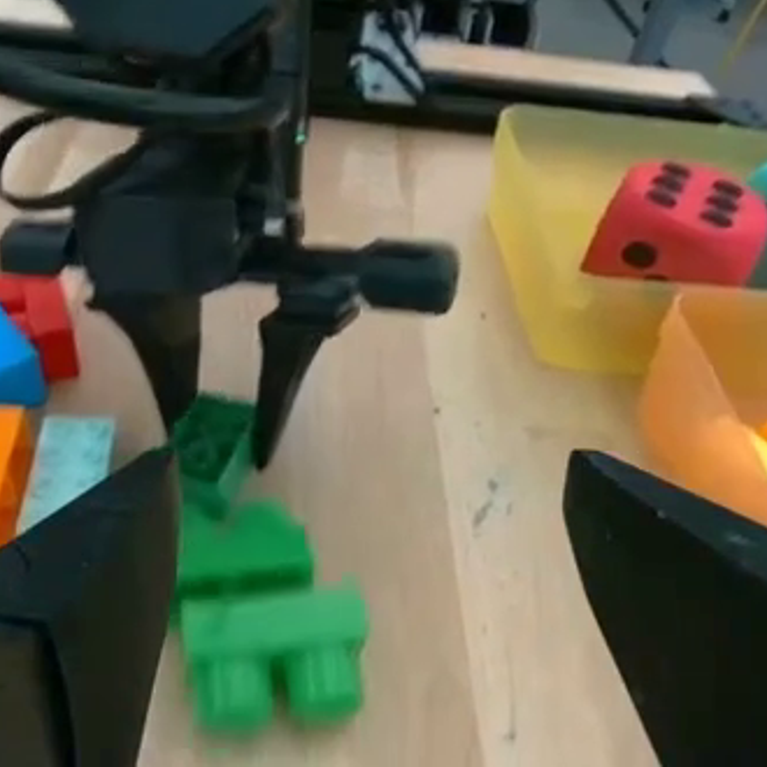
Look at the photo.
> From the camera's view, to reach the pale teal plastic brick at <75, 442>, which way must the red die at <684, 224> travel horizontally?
Left
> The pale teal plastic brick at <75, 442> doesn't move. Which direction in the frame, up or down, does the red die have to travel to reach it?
Down
